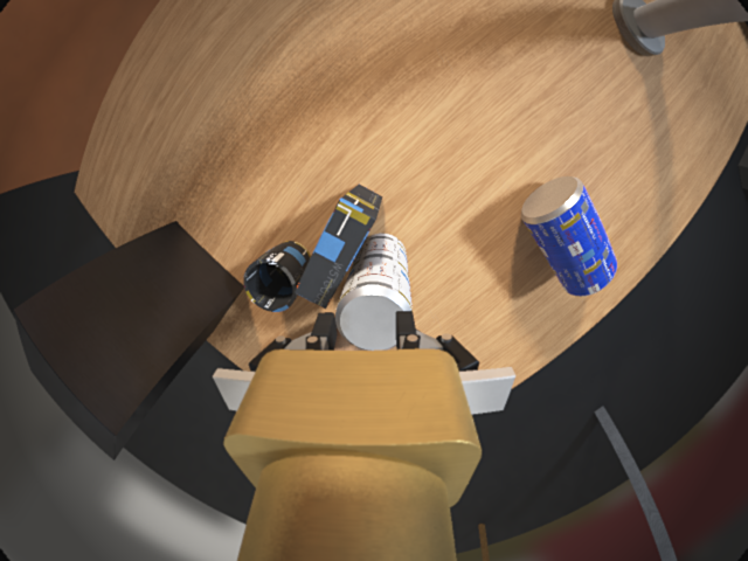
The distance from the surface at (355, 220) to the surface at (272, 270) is 6.6 inches.
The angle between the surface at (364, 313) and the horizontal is 0 degrees.
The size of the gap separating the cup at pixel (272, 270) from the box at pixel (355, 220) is 0.6 inches.
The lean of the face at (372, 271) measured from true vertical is 0 degrees.
